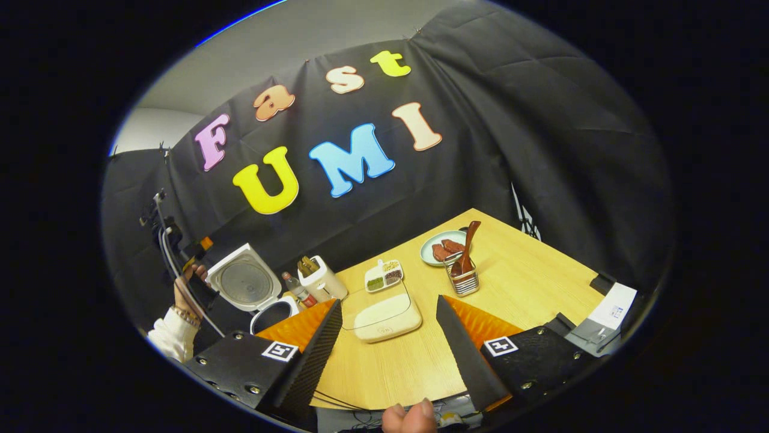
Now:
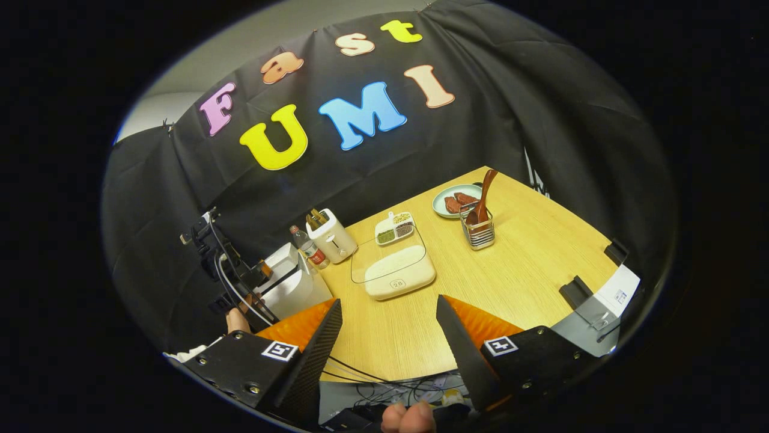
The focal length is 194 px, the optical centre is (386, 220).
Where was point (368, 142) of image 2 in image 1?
[357, 189]
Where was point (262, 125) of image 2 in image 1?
[254, 166]
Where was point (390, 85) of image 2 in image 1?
[379, 127]
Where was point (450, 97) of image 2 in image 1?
[437, 138]
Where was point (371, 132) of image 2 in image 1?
[360, 179]
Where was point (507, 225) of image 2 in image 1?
[492, 270]
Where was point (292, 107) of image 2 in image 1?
[283, 149]
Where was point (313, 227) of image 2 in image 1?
[305, 274]
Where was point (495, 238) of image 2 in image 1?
[479, 284]
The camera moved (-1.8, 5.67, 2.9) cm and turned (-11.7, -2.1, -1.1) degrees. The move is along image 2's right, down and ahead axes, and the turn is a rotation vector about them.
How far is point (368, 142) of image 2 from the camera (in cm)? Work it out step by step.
Same point in image 1: (357, 189)
Lens distortion: too large to triangulate
Depth by eye ≈ 84.6 cm
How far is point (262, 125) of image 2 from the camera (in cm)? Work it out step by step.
Same point in image 1: (254, 166)
Lens distortion: too large to triangulate
Depth by eye ≈ 66.3 cm
